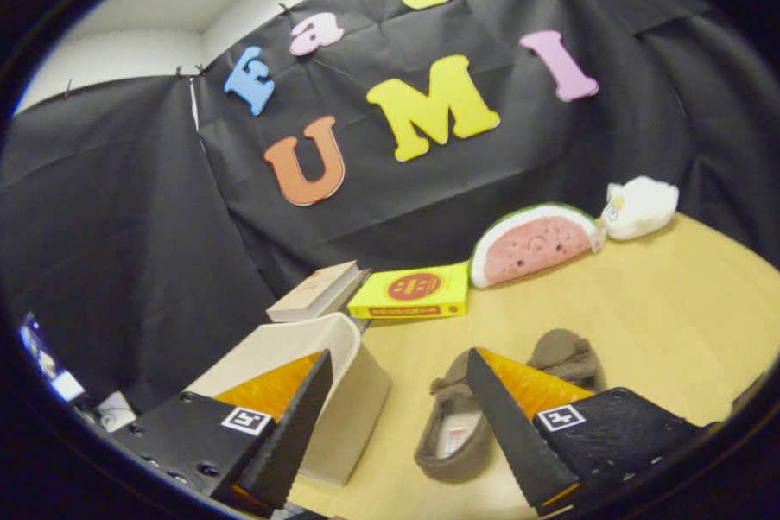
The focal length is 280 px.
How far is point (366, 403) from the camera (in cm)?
28.7
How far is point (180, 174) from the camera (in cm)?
87.7
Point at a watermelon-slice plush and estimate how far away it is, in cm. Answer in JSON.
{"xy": [547, 233], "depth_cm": 53.3}
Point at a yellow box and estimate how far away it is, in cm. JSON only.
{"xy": [412, 294], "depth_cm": 58.0}
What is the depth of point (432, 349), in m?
0.45
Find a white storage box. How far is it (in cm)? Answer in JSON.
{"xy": [278, 343], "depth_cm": 37.7}
